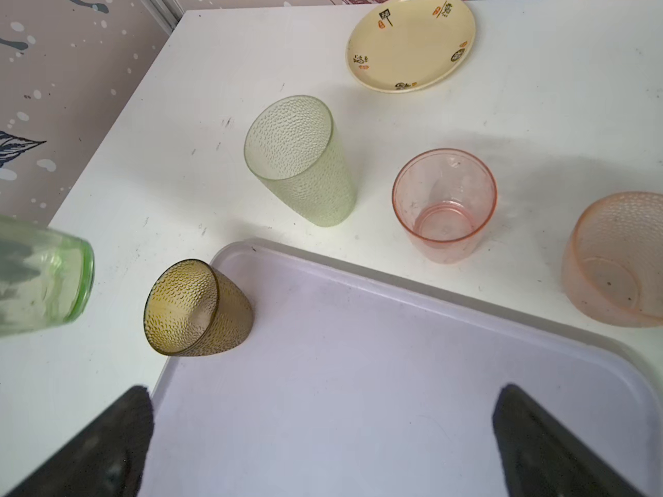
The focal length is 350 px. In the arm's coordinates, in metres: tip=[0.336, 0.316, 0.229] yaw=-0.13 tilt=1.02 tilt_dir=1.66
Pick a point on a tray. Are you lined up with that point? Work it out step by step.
Tray: at (334, 418)
Spot straight below the gripper: (417, 414)
Offset right in the image ≈ -0.067 m
Offset up in the image ≈ -0.003 m
Image right, in the arm's axes = (cos(yaw), sin(yaw)) = (cos(-0.13), sin(-0.13)) = (0.992, -0.130)
Image up, in the arm's axes = (-sin(yaw), cos(yaw)) = (0.130, 0.992)
Move = offset right * image right + offset up * image up = -0.067 * (0.992, -0.130) + (-0.003) * (0.130, 0.992) = (-0.067, 0.006) m
Target = tip + move = (0.336, 0.316) + (-0.067, 0.006) = (0.269, 0.322) m
Length of the move = sqrt((-0.067)^2 + 0.006^2) = 0.067 m
Lined up (within 0.02 m)? 0.067 >= 0.02, so no
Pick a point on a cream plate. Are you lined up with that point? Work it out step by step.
Cream plate: at (409, 42)
Spot straight below the gripper: (417, 414)
Offset right in the image ≈ 0.040 m, after correcting for the viewing angle (in raw pixels, the point is left of the landing spot)
Offset up in the image ≈ 0.376 m
Image right, in the arm's axes = (cos(yaw), sin(yaw)) = (cos(-0.13), sin(-0.13)) = (0.992, -0.130)
Image up, in the arm's axes = (-sin(yaw), cos(yaw)) = (0.130, 0.992)
Move = offset right * image right + offset up * image up = 0.040 * (0.992, -0.130) + 0.376 * (0.130, 0.992) = (0.089, 0.368) m
Target = tip + move = (0.336, 0.316) + (0.089, 0.368) = (0.425, 0.684) m
Length of the move = sqrt(0.089^2 + 0.368^2) = 0.379 m
Lined up (within 0.02 m)? 0.379 >= 0.02, so no
